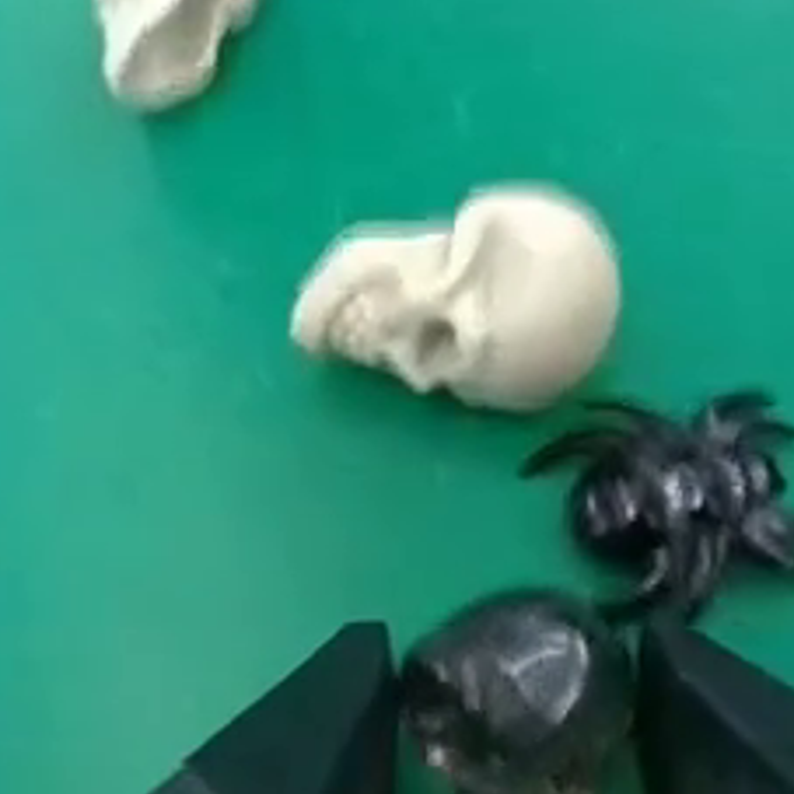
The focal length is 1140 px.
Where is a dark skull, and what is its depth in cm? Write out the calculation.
Pixel: (512, 722)
Edges: (446, 778), (627, 658)
Size in pixels = √((627 − 446)² + (778 − 658)²) = 217 px
True size ≈ 2.0 cm
Distance = focal length × true size ÷ size in pixels = 1140 × 2.0 ÷ 217 = 10.5 cm
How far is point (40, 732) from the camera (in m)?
0.11
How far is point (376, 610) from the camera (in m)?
0.11
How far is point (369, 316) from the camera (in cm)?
11.7
